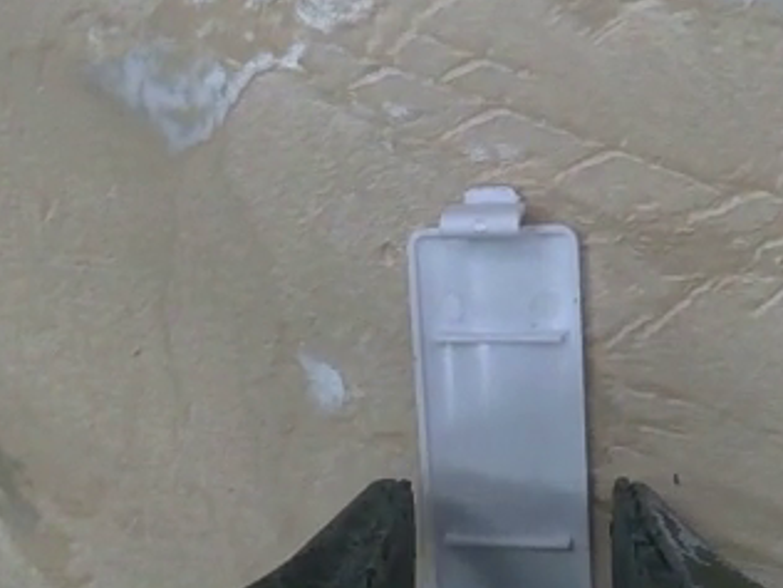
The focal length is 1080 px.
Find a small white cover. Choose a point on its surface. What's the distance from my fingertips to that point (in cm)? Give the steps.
Where the fingertips would meet: pixel (511, 511), depth ≈ 14.8 cm
Small white cover: pixel (494, 269), depth ≈ 14.9 cm
Forward = object depth - fingertip depth = 14.9 - 14.8 = 0.1 cm
Right of the fingertips ≈ -0.2 cm
Down from the fingertips ≈ -3.3 cm
Total distance = sqrt(forward^2 + right^2 + down^2) = sqrt(0.1^2 + (-0.2)^2 + (-3.3)^2) = 3.3 cm
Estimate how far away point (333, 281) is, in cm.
15.5
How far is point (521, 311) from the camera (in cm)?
15.0
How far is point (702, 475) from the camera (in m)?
0.151
